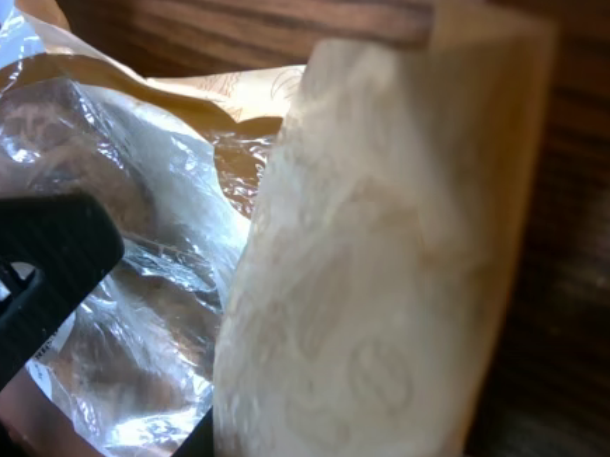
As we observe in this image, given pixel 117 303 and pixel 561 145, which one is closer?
pixel 561 145

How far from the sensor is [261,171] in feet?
0.292

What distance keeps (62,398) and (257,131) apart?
0.098m

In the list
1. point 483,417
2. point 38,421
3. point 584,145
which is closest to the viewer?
point 584,145

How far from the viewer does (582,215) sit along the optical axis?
0.209ft

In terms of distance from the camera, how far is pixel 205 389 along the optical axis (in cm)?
10.7

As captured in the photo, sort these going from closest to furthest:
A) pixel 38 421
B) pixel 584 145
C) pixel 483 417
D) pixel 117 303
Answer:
pixel 584 145 → pixel 483 417 → pixel 117 303 → pixel 38 421

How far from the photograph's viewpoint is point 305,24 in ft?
0.267

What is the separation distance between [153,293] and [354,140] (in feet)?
0.213

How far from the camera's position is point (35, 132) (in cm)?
10.7

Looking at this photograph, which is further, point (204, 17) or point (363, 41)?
point (204, 17)

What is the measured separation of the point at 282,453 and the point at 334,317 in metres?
0.024

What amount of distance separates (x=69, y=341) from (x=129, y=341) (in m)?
0.019

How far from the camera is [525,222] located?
70mm

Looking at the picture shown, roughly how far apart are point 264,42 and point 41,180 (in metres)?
0.062

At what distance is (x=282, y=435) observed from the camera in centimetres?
7.7

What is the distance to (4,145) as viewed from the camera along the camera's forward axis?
0.110m

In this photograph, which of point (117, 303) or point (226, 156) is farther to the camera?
point (117, 303)

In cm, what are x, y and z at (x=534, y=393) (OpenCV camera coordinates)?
(3.9, 2.8, 7.6)

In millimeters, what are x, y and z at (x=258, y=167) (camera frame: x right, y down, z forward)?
(-9, -12, 89)

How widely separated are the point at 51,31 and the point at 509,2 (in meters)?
0.087

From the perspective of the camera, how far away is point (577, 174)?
6.3 centimetres

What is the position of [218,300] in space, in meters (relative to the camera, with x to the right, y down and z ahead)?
(-0.020, 0.017, 0.105)
